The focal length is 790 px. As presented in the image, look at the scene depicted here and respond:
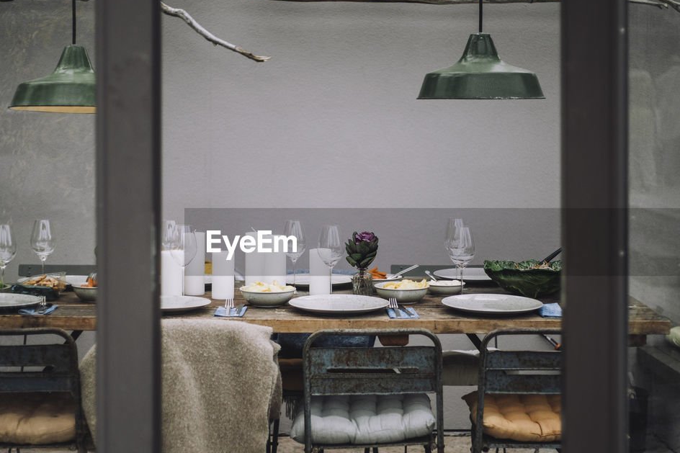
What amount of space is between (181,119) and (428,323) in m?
2.64

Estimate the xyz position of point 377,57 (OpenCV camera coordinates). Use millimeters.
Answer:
(219, -1002, 4710)

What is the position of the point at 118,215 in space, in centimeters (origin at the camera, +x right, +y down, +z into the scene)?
(-35, -2, 123)

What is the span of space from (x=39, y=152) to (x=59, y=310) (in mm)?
1925

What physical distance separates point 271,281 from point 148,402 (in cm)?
171

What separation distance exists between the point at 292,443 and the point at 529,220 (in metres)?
1.94

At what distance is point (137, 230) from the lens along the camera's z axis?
4.03ft

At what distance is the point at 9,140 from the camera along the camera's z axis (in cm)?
427

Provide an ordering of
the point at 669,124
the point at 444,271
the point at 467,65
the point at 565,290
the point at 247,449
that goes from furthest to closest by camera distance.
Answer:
the point at 669,124
the point at 444,271
the point at 467,65
the point at 247,449
the point at 565,290

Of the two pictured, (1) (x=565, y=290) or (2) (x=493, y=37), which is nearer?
(1) (x=565, y=290)

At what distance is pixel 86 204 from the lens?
439 cm

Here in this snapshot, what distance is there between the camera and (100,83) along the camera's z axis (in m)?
1.24

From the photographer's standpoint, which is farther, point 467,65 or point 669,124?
point 669,124

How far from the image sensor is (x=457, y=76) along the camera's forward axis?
2841mm

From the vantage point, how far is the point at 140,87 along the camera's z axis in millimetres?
1234

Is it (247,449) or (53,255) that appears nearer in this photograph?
(247,449)

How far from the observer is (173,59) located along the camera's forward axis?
182 inches

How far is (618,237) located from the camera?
4.03ft

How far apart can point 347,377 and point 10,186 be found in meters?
2.70

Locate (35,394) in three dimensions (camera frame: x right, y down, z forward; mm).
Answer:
(-999, 551, 2566)

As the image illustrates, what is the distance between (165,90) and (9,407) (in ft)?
8.41

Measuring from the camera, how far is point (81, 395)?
234 cm

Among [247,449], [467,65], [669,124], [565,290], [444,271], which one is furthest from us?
[669,124]
